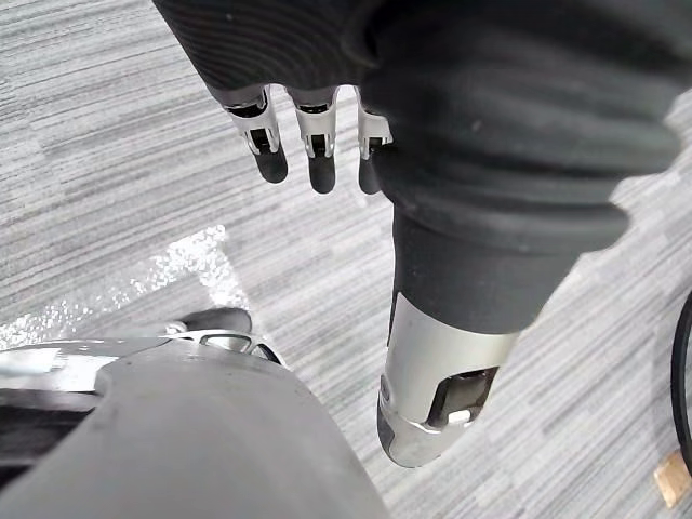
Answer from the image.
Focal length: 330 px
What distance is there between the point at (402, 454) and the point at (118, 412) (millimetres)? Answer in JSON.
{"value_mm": 116}
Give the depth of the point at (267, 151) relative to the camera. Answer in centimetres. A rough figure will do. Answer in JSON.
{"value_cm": 16}
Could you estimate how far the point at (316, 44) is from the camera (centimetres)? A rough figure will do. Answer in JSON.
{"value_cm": 7}
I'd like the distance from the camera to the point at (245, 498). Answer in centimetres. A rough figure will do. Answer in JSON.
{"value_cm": 10}
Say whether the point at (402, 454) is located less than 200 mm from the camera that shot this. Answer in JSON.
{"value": true}
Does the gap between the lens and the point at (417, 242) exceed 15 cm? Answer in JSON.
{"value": false}
